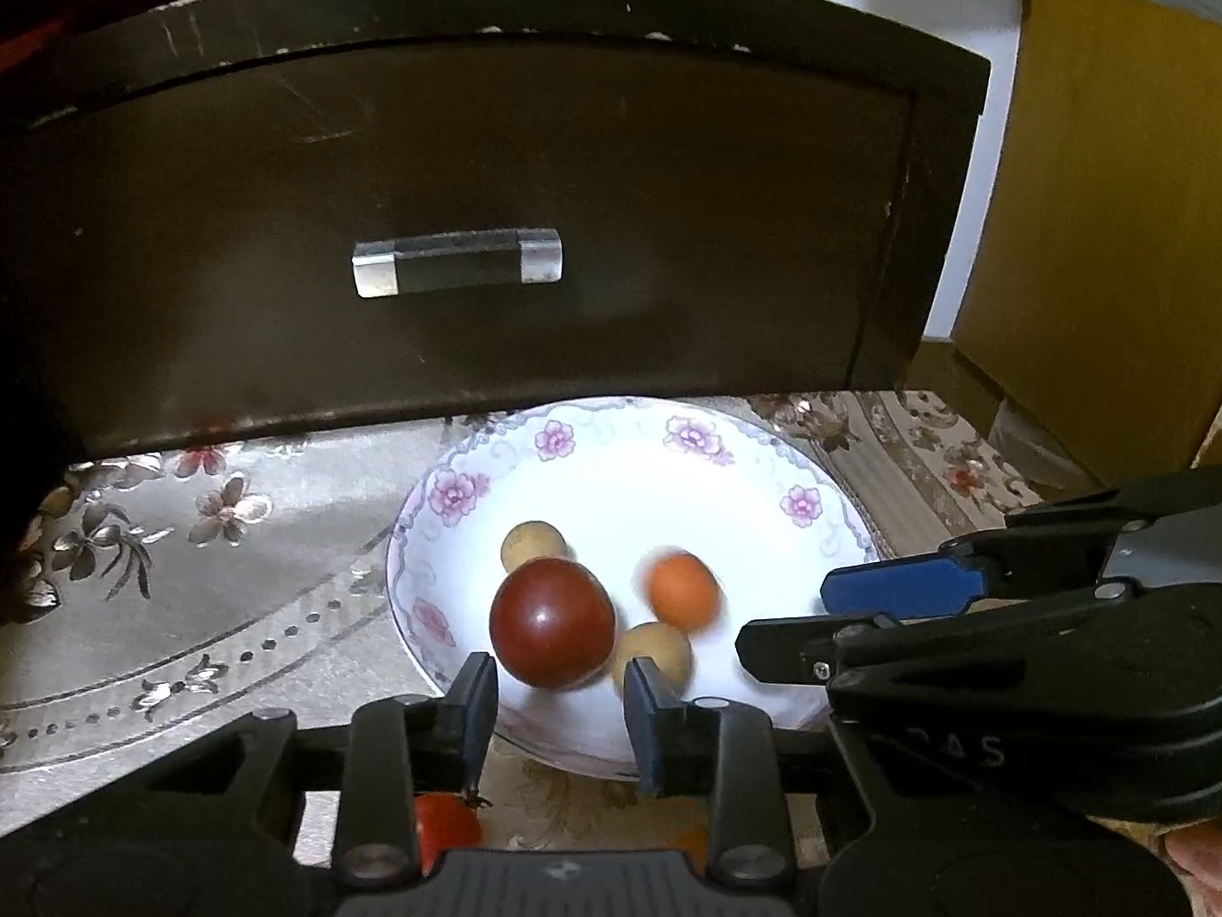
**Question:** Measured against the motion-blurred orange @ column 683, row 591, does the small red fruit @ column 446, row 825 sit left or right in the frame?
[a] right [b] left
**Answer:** b

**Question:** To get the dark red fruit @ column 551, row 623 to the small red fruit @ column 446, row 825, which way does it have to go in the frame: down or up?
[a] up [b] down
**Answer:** b

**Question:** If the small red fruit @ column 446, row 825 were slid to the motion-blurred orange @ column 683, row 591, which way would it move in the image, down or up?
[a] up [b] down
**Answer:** a

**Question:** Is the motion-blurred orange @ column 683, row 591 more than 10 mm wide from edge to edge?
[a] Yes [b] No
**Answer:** a

